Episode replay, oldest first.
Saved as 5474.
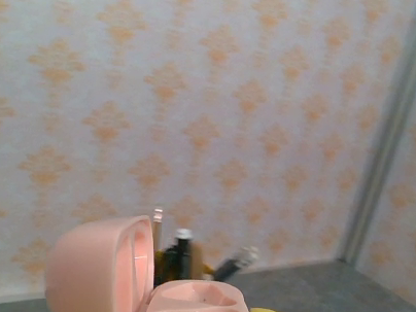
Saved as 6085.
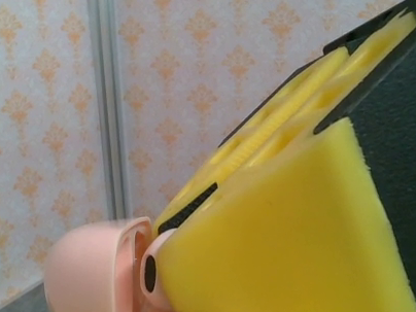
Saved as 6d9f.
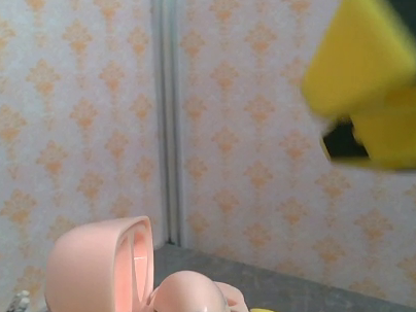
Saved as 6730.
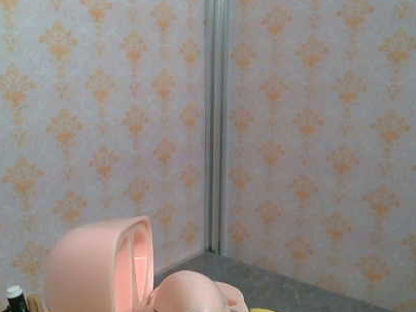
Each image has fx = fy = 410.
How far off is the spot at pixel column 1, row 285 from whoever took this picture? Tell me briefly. Around 54.3 cm.
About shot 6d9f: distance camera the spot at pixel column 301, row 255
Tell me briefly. Close to 75.4 cm.
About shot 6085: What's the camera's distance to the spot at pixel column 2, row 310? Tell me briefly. That's 57.4 cm.
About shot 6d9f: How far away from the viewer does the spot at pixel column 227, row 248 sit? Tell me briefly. That's 84.2 cm.
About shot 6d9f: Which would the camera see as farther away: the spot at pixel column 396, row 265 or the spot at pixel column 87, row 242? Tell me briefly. the spot at pixel column 396, row 265
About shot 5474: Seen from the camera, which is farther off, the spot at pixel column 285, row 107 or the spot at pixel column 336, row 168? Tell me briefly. Probably the spot at pixel column 336, row 168.
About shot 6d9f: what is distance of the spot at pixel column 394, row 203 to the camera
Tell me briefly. Maybe 65.2 cm.
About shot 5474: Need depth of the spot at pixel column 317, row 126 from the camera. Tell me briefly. Its depth is about 72.0 cm.
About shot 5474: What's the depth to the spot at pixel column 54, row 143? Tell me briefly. Roughly 48.6 cm.
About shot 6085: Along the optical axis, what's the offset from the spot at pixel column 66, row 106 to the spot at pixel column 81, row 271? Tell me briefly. Depth difference is -66.9 cm.
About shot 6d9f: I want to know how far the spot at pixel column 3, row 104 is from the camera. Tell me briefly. 55.9 cm from the camera.
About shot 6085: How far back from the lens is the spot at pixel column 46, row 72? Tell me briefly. 68.4 cm or so.
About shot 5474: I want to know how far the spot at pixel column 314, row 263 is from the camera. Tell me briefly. It's roughly 77.1 cm from the lens.
